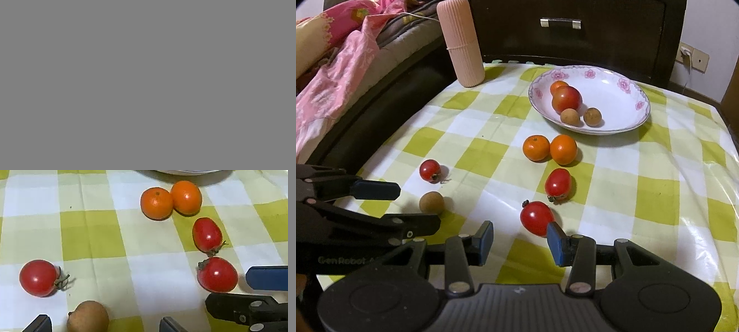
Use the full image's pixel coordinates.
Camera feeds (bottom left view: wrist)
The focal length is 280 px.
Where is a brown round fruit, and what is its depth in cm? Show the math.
Position in the image: (88, 320)
Endpoints: (67, 321), (109, 321)
Span in pixels = 109 - 67 = 42 px
Actual span ≈ 3.0 cm
Distance from the camera = focal length × actual span / span in pixels = 280 × 3.0 / 42 = 20.0 cm
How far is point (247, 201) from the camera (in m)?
0.304
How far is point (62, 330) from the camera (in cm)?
20.4
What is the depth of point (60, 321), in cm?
20.8
